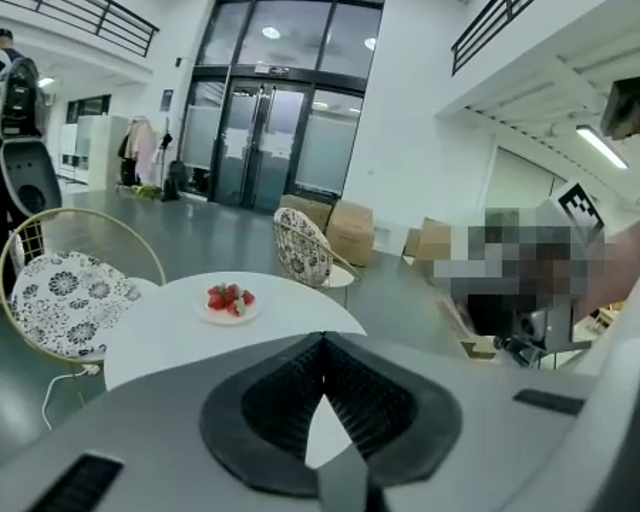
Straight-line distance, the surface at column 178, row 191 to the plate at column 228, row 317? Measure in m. Estimated: 4.31m.
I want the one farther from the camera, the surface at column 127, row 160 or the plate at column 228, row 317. The surface at column 127, row 160 is farther.
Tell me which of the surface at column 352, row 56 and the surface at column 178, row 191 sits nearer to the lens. The surface at column 352, row 56 is closest.
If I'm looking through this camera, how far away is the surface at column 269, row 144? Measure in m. Its depth is about 3.54m.
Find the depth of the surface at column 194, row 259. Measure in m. The surface at column 194, row 259 sits about 2.05m away.
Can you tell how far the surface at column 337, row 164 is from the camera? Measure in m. That's 3.50m.
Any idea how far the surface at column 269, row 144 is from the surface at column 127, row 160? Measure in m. They're about 2.78m apart.
